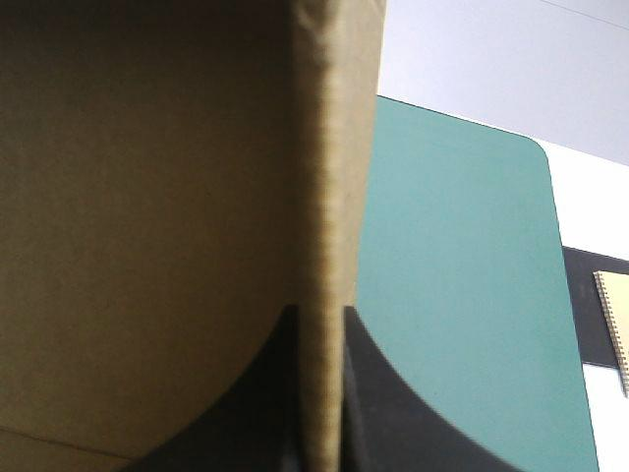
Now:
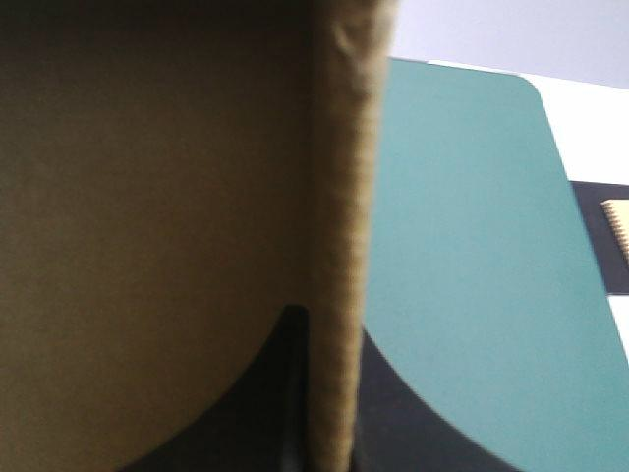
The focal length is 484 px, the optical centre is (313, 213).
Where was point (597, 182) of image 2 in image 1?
[590, 251]
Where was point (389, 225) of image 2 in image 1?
[384, 260]
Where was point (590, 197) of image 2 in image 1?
[581, 265]
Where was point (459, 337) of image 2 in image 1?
[435, 379]
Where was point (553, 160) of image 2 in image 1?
[550, 224]
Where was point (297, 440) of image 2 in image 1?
on the gripper
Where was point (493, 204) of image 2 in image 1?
[487, 256]
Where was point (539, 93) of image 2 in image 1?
[546, 157]
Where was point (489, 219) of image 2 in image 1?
[481, 270]
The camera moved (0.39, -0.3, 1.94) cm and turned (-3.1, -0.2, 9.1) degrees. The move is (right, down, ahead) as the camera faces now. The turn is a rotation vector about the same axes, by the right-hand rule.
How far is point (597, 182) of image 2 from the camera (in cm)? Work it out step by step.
Same point in image 1: (590, 251)
Lens distortion: small
Without the rotation = (590, 251) rotated by (3.1, 0.2, -9.1) degrees = (593, 180)
Disparity in x = 593 − 597 = -4 px, too small to triangulate
Depth by eye ≈ 80.0 cm
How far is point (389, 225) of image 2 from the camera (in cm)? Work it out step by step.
Same point in image 1: (384, 260)
Lens distortion: small
Without the rotation = (384, 260) rotated by (3.1, 0.2, -9.1) degrees = (390, 222)
Disparity in y = 222 − 225 = -3 px, too small to triangulate
Depth by eye ≈ 49.1 cm
